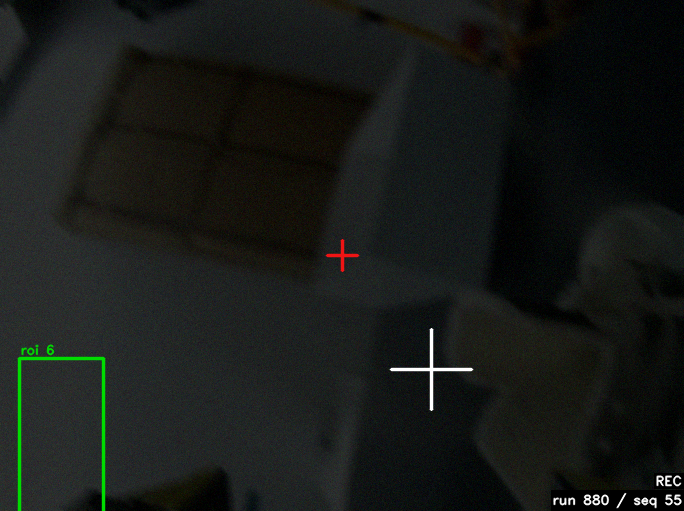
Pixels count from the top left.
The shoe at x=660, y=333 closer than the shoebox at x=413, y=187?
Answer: Yes
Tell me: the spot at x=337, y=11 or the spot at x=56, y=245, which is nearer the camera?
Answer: The spot at x=56, y=245
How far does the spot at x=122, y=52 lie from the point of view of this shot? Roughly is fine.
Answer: 5 feet
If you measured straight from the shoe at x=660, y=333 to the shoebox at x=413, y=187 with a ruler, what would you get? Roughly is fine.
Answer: 1 foot
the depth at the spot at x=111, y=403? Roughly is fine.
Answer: 5 feet
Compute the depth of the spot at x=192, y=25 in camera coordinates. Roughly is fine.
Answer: 6 feet
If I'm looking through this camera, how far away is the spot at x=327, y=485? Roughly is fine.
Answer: 5 feet
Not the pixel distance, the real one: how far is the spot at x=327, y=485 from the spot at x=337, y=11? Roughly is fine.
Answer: 7 feet
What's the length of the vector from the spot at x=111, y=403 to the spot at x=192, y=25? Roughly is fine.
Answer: 5 feet
